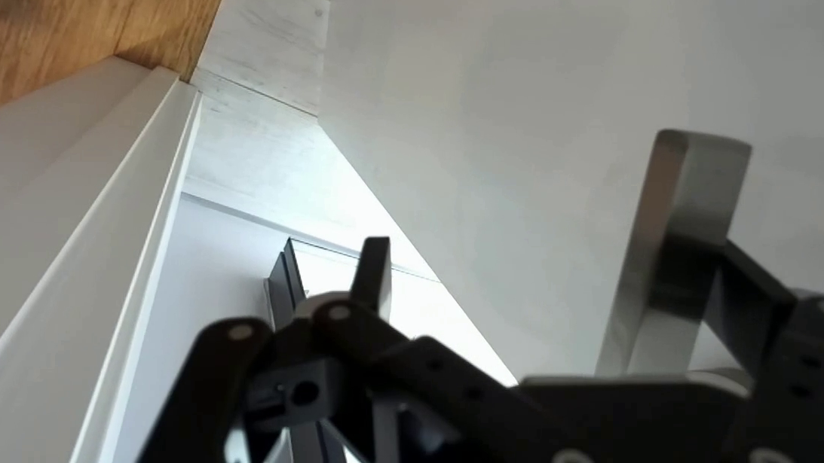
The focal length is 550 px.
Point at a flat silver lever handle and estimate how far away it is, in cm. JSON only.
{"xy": [696, 210], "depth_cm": 14.6}
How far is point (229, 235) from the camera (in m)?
0.952
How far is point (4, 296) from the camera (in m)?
0.234
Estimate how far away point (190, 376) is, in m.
0.095
